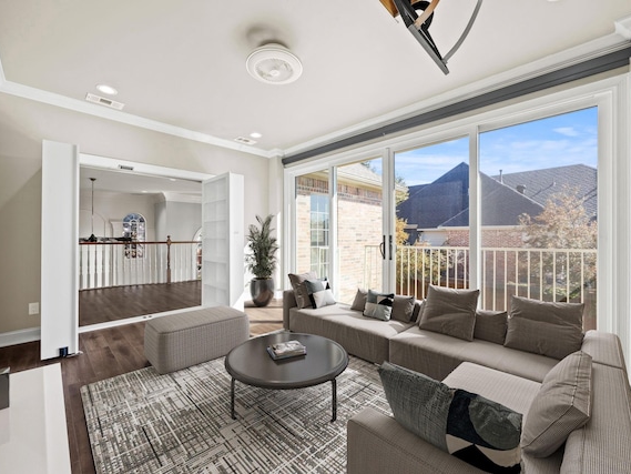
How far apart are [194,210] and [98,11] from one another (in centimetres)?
846

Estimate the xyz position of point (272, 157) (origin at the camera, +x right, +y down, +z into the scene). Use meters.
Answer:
(-0.83, -1.51, 5.82)

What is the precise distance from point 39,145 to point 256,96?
99.0 inches

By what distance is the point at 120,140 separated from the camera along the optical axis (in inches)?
157

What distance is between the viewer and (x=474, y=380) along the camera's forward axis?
1.84 m

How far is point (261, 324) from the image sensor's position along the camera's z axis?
4129 mm

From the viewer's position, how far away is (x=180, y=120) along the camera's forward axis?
420 cm

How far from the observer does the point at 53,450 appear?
42.2 inches

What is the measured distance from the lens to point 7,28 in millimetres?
2331

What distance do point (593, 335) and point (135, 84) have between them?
4.57m

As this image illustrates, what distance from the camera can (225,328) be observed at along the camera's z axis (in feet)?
9.74

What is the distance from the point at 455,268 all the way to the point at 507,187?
42.4 inches

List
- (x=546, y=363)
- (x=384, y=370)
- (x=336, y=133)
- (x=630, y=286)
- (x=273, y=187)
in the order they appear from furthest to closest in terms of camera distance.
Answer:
1. (x=273, y=187)
2. (x=336, y=133)
3. (x=630, y=286)
4. (x=546, y=363)
5. (x=384, y=370)

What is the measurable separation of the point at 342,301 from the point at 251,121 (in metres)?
3.09

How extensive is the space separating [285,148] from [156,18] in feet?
11.1

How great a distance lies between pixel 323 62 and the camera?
2854mm

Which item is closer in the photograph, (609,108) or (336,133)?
(609,108)

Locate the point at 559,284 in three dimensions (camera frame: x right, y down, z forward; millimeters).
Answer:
(2393, 468, 3102)

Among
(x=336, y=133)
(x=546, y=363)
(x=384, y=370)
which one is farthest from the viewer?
(x=336, y=133)

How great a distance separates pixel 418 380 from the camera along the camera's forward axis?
3.59 ft

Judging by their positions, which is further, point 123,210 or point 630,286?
point 123,210

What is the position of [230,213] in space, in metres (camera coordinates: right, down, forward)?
(-1.25, -0.34, 4.45)

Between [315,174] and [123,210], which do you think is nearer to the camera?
[315,174]
